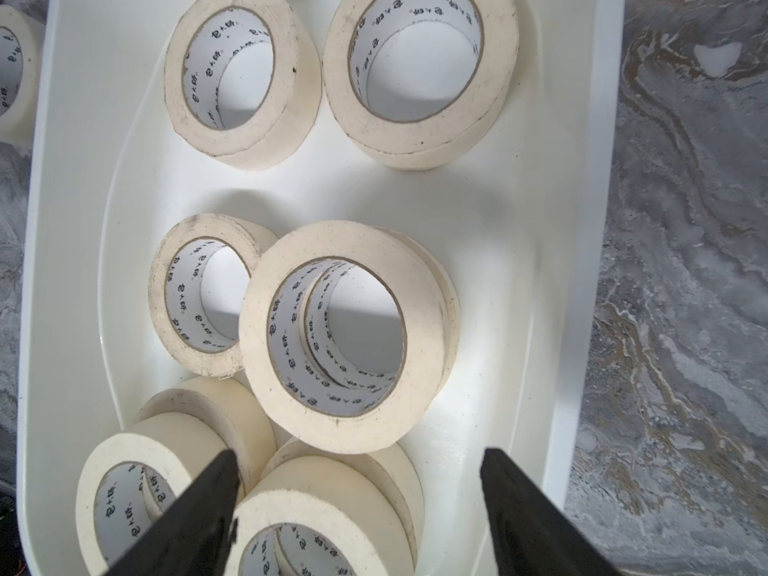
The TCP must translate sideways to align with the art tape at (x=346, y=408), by 1.1 cm left.
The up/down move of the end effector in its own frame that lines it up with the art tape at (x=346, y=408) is 5.9 cm down.
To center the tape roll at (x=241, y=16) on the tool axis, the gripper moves 9.2 cm left and 13.4 cm up.
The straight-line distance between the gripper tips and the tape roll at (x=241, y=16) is 29.0 cm.
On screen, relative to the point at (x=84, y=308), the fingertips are lower.
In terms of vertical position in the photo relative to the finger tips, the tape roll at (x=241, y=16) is further up.
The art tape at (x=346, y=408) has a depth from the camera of 19.1 cm.
